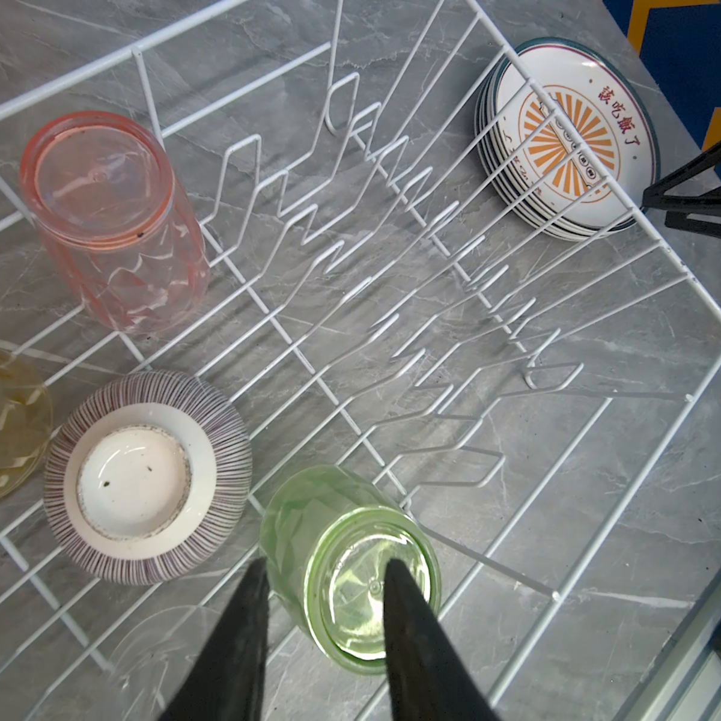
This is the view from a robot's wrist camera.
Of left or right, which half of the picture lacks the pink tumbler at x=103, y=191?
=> right
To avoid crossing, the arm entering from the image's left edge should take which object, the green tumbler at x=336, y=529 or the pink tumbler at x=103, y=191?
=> the pink tumbler
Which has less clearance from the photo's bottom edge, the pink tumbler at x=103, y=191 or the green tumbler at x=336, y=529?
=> the green tumbler
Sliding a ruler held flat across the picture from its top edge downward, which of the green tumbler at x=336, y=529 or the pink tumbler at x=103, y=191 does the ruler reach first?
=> the pink tumbler
